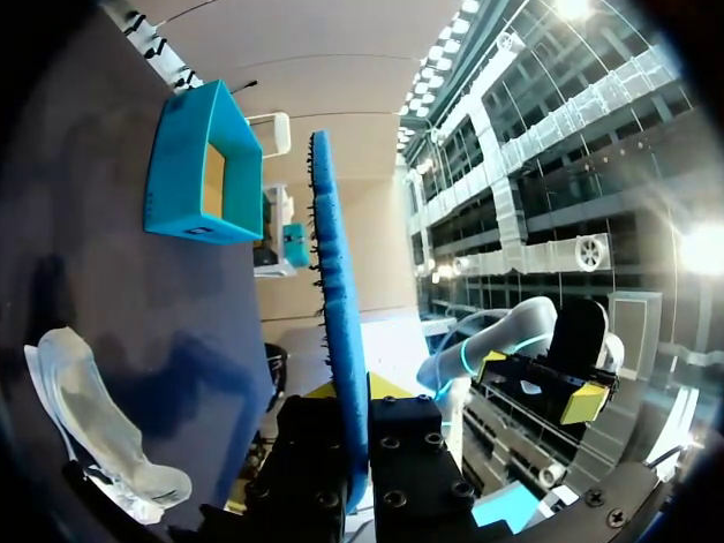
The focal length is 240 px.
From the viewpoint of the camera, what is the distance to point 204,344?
49.4 cm

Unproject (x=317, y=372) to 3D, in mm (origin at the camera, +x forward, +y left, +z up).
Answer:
(2165, 425, -967)

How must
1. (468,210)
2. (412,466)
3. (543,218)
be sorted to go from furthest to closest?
(468,210)
(543,218)
(412,466)

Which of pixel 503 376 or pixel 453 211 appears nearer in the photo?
pixel 503 376

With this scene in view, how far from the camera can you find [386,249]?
256.5cm

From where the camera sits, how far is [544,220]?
12.540 feet

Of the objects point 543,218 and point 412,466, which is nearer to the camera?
point 412,466

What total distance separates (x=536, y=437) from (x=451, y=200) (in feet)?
21.03

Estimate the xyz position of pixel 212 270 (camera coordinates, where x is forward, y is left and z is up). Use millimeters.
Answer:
(590, 416, 6)

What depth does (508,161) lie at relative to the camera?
3.92m

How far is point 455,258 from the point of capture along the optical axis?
6.42 m

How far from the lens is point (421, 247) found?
7.63 m

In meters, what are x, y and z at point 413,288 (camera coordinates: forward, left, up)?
(2.539, -0.542, -0.182)

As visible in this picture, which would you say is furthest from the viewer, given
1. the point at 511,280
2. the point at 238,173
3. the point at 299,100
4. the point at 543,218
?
the point at 511,280

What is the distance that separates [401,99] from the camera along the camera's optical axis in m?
1.88

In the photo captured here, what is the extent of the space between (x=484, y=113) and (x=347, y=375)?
19.541 ft

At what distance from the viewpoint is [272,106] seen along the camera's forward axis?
1801mm

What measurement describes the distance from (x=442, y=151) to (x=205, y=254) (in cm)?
697.2

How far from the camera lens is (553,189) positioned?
138.71 inches

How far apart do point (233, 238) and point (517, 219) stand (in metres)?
5.03

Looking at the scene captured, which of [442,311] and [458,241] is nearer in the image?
[458,241]

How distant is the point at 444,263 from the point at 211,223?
7051 millimetres

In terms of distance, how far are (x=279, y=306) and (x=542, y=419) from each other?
5.77 metres
